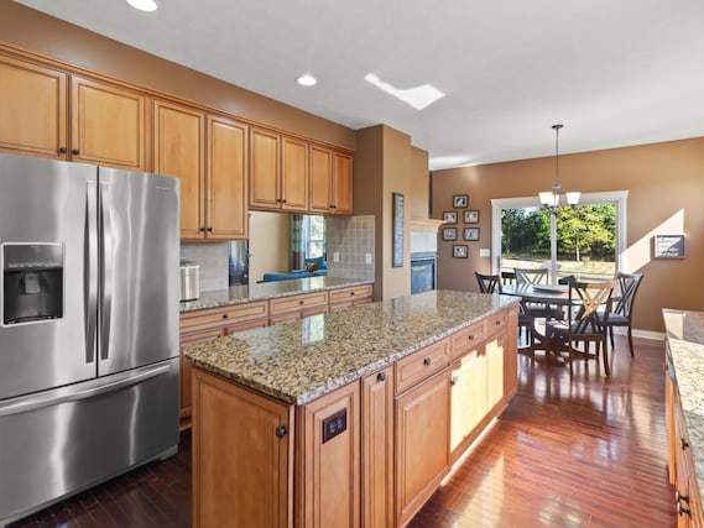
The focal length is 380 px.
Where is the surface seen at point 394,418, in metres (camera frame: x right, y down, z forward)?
(0.17, 0.62, 1.53)

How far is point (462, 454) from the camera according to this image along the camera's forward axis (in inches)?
84.8

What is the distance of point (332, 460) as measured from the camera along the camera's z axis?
4.13ft

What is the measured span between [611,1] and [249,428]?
2876mm

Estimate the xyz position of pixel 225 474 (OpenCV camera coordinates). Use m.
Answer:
(-0.44, 0.74, 1.34)

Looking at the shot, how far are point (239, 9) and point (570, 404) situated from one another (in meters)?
3.75

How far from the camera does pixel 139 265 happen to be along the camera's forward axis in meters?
2.23

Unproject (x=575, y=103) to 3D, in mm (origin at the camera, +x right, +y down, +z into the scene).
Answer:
(2189, -1572, 3728)

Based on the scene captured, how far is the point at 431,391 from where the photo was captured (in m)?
1.80

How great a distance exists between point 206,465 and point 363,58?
2753mm

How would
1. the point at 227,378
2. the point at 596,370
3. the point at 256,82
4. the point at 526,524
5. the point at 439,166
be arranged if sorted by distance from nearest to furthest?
the point at 227,378
the point at 526,524
the point at 256,82
the point at 596,370
the point at 439,166

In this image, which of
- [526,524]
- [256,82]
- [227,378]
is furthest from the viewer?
[256,82]

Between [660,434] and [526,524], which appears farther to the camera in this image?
[660,434]

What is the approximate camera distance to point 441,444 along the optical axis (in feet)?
6.22

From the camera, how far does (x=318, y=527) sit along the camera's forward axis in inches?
47.8

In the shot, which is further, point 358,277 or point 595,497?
point 358,277

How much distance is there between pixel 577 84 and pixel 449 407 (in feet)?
9.86

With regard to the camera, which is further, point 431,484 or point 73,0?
point 73,0

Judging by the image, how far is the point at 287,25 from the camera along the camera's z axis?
244 cm

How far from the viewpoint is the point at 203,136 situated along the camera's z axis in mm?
3133

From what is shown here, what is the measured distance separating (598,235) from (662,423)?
3647 millimetres

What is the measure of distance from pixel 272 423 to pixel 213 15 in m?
2.38

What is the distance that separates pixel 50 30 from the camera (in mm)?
2307
